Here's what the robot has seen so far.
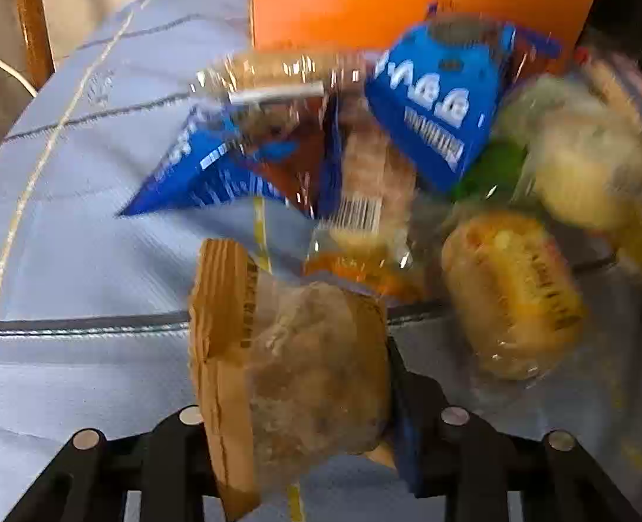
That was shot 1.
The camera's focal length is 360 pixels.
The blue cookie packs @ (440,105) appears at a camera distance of 14.4cm.
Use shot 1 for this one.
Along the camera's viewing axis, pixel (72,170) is 18.4cm out.
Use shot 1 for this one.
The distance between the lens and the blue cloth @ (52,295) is 14.1cm.
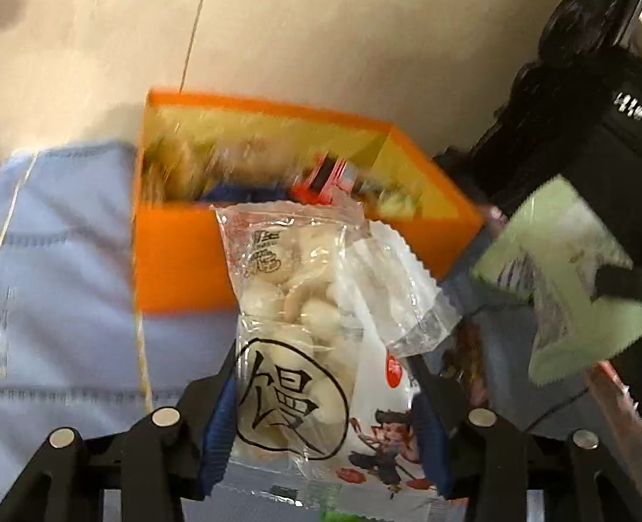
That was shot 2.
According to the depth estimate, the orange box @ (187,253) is 24.0cm from the camera.
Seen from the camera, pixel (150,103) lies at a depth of 32.2cm.
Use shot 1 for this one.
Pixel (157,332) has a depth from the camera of 13.8cm.
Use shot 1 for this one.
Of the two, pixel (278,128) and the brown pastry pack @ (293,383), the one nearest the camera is the brown pastry pack @ (293,383).
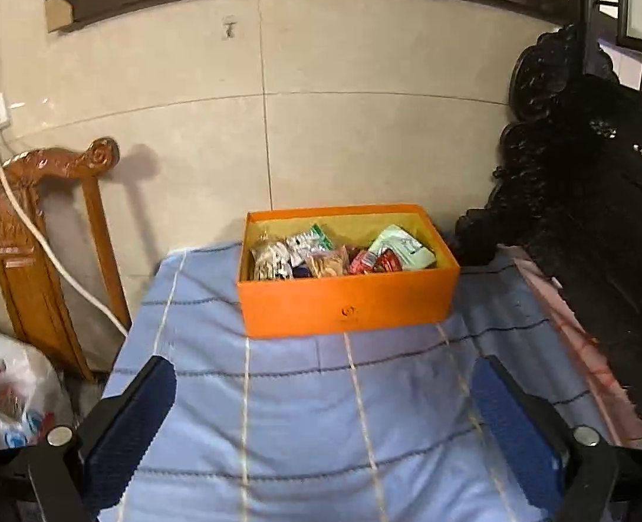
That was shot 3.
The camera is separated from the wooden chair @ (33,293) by 61.8cm.
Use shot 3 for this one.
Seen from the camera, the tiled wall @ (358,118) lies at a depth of 61.9cm.
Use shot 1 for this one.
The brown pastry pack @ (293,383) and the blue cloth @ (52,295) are 13.9cm apart.
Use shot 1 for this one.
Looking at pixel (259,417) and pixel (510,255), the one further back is pixel (510,255).
